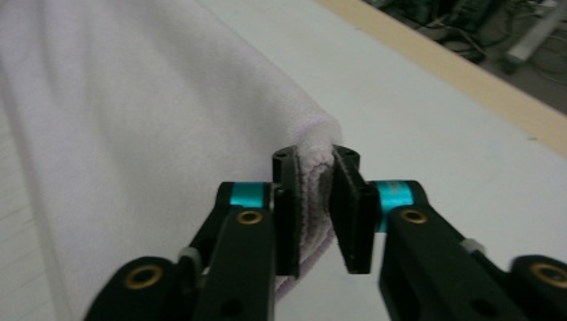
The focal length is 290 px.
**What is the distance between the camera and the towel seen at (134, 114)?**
21.3 centimetres

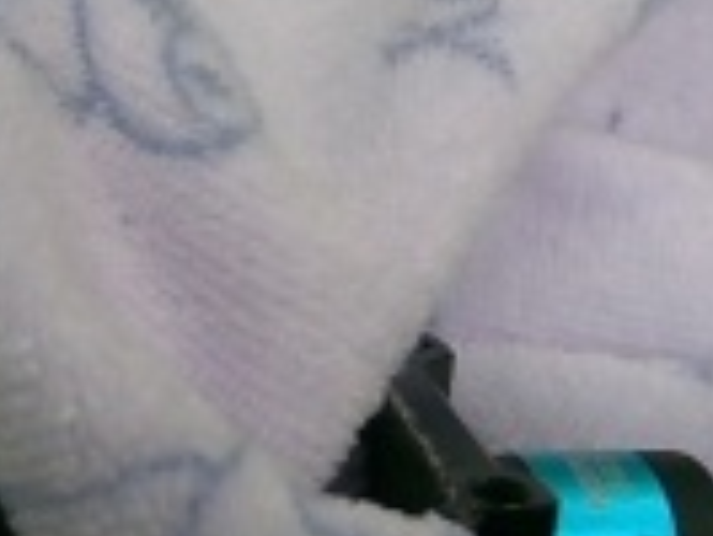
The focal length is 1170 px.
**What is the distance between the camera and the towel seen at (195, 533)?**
7.9 centimetres

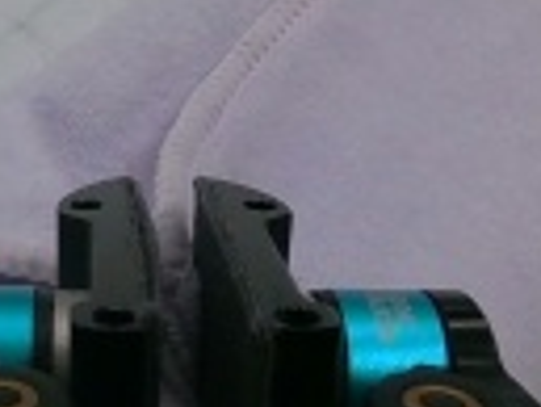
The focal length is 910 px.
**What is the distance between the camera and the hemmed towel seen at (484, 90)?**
17.3 centimetres

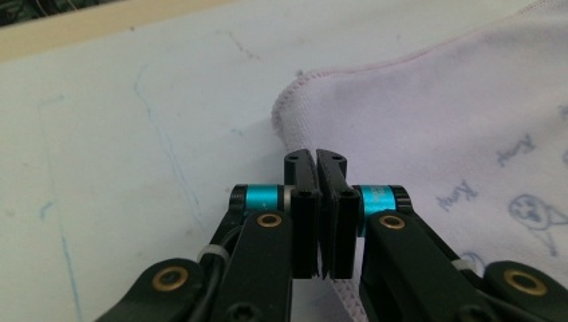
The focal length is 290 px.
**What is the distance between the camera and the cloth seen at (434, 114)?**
16.6 centimetres

